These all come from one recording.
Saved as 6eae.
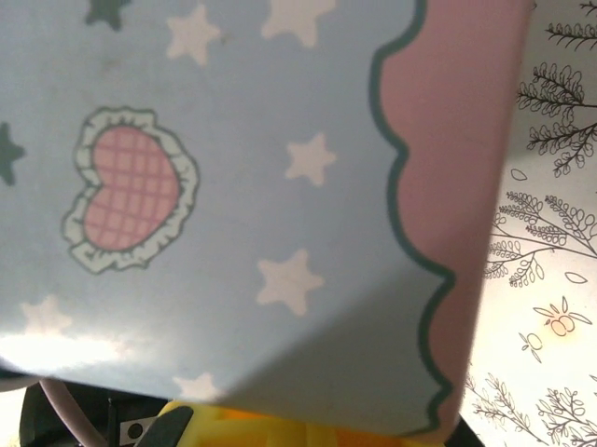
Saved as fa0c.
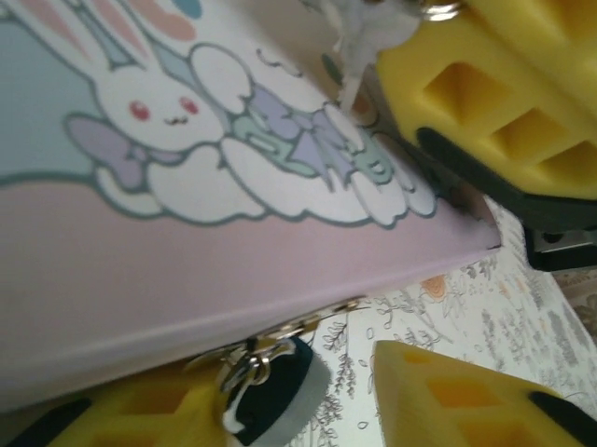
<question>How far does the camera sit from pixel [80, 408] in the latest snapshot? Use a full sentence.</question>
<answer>Pixel [80, 408] in the latest snapshot has a depth from the camera of 6.2 centimeters.</answer>
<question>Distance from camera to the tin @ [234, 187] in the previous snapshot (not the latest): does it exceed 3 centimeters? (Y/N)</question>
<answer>Y</answer>
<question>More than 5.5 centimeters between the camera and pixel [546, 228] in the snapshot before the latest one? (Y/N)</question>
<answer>Y</answer>
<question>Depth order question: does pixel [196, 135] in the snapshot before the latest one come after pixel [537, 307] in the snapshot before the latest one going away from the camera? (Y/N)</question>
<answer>N</answer>
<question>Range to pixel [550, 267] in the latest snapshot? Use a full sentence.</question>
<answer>From where the picture was taken, pixel [550, 267] in the latest snapshot is about 10.6 centimeters away.</answer>
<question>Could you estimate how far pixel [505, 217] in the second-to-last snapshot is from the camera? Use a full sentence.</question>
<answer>From where the picture was taken, pixel [505, 217] in the second-to-last snapshot is about 13.1 centimeters away.</answer>
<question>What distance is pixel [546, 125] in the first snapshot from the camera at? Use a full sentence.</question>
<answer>From the lens, pixel [546, 125] in the first snapshot is about 11.0 centimeters away.</answer>
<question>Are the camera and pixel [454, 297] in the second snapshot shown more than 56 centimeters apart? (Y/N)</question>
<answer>N</answer>
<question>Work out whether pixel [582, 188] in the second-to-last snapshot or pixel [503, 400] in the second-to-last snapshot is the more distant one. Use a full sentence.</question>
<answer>Given pixel [582, 188] in the second-to-last snapshot and pixel [503, 400] in the second-to-last snapshot, the farther one from the lens is pixel [503, 400] in the second-to-last snapshot.</answer>
